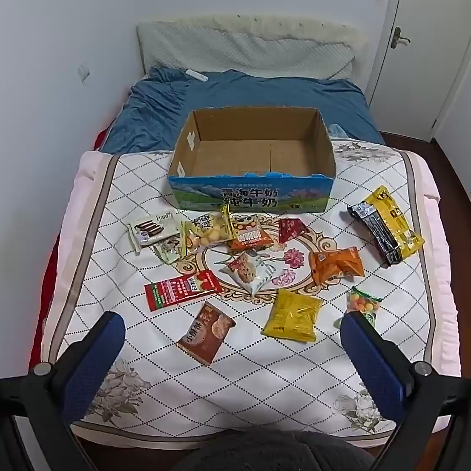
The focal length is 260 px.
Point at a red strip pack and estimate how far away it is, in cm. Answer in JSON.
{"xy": [182, 289], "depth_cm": 44.4}
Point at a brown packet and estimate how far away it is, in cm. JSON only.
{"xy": [206, 331], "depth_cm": 40.2}
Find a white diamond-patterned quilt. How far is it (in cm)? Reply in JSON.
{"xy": [272, 380], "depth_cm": 37.1}
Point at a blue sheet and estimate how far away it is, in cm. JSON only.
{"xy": [251, 90], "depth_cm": 146.5}
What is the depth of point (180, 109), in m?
1.378
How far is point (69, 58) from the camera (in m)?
0.778
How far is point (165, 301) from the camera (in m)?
0.429
